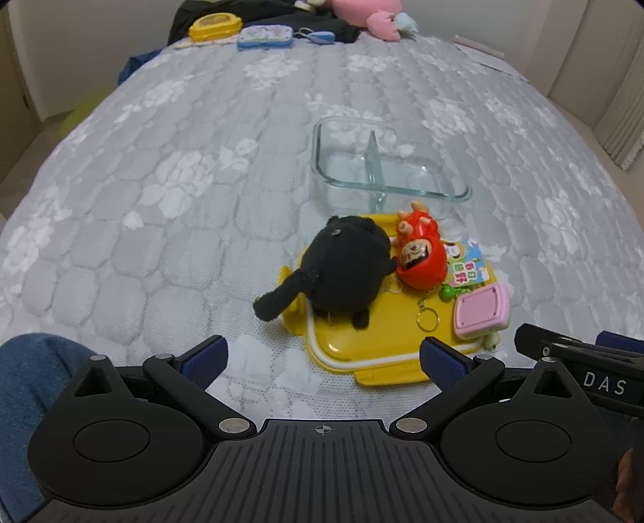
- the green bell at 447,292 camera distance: 283 mm
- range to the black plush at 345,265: 234 mm
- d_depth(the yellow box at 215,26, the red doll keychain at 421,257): 376 mm
